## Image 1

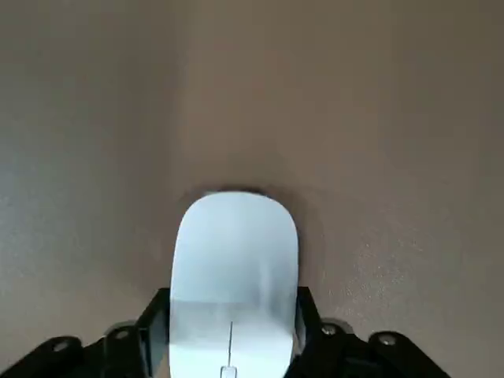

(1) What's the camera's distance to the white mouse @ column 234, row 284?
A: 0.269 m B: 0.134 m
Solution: B
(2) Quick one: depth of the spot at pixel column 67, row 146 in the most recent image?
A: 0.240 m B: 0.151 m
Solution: B
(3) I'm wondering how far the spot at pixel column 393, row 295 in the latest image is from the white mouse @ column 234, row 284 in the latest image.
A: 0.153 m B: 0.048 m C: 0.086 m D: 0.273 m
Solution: C
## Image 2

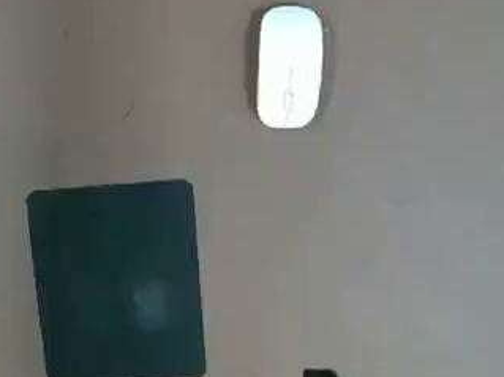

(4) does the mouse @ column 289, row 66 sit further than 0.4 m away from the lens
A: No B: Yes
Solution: B
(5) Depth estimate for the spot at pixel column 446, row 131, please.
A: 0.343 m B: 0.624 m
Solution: B
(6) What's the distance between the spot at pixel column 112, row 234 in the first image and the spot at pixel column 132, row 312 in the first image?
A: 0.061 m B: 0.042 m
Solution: B
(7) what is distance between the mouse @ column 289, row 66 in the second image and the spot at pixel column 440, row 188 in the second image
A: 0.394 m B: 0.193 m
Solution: B
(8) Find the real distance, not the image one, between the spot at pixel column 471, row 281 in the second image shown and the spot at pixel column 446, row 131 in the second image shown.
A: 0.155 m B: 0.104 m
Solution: A
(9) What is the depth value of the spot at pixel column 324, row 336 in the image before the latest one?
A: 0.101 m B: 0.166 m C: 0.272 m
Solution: A
